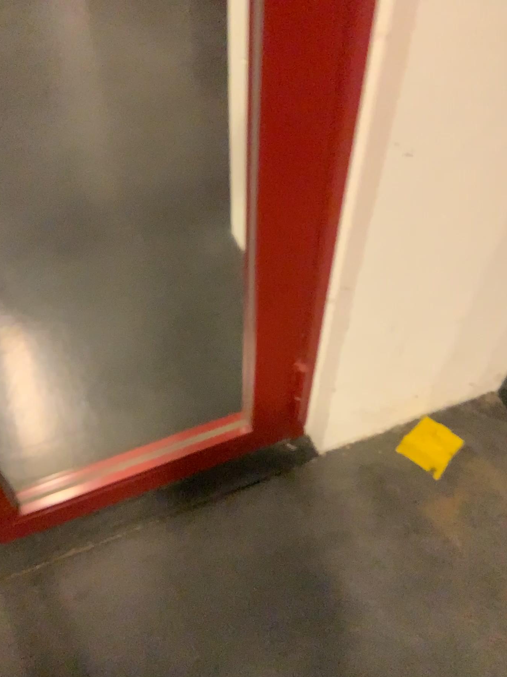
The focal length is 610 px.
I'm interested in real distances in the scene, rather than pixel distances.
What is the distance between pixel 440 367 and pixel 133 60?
1.89 meters

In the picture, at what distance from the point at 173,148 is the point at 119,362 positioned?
0.92m

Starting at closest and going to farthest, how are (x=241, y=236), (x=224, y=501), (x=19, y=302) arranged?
(x=224, y=501) < (x=241, y=236) < (x=19, y=302)

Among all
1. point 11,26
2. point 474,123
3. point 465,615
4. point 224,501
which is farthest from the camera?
point 11,26

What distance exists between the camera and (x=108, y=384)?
148 cm

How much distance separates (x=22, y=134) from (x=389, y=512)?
69.4 inches

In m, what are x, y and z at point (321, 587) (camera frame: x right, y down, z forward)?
(0.13, 0.48, 1.19)

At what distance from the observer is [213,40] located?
2605 mm

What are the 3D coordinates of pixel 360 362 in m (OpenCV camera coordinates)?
(0.20, 0.04, 1.14)

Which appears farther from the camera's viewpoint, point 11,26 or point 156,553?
point 11,26

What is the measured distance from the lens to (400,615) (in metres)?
1.16

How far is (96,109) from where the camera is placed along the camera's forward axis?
7.37ft

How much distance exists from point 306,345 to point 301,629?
525 mm

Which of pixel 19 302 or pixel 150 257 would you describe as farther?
pixel 150 257

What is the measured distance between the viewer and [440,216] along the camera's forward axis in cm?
90

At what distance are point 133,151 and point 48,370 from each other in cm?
93

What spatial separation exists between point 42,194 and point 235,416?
1.09 metres

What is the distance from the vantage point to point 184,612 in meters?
1.16

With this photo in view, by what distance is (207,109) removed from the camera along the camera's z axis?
88.8 inches

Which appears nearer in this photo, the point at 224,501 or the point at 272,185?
the point at 272,185

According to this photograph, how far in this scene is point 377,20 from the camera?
68 centimetres

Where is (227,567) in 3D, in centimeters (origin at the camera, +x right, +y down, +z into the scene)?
(-5, 45, 121)

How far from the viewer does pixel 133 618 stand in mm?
1147
